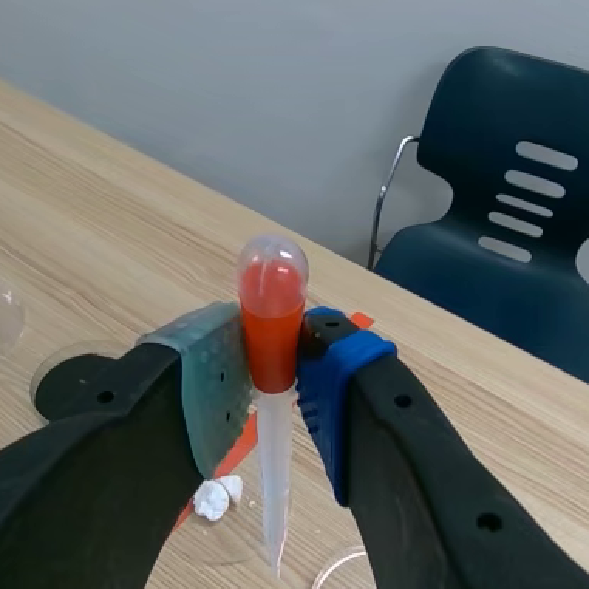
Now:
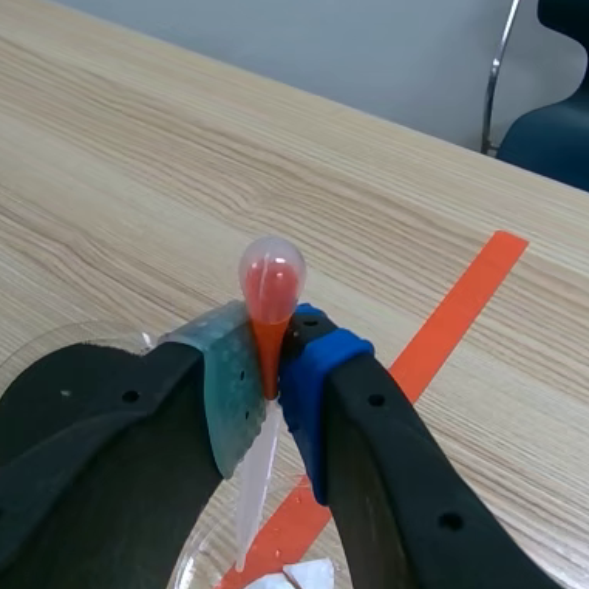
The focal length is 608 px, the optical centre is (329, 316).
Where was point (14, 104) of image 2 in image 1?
[33, 187]
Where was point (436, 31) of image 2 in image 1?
[342, 157]
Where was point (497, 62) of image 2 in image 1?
[384, 188]
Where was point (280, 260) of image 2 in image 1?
moved
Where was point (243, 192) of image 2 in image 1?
[198, 270]
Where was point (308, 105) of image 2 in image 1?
[244, 216]
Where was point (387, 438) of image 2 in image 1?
on the gripper
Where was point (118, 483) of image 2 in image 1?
on the gripper
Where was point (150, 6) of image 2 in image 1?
[115, 105]
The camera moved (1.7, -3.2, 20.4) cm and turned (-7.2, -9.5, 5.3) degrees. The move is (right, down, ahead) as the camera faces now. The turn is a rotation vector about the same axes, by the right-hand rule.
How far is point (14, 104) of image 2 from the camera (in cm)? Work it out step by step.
Same point in image 1: (33, 187)
Lens distortion: small
Corrected for the turn = (33, 187) rotated by (7.2, 9.5, -5.3) degrees = (129, 139)
Disparity in x = 129 - 14 = 115 px
Pixels from centre = 129 - 329 = -200 px
Depth = (focal length × move right - pixels from centre × move ahead) / disparity = (608 × 1.7 - (-200) × 20.4) / 115 = (1033.6 - (-4080)) / 115 = 5113.6 / 115 = 44.5 cm
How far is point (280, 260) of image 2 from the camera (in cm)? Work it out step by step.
Same point in image 1: it moved, so can't triangulate
Estimated depth ≈ 10.4 cm
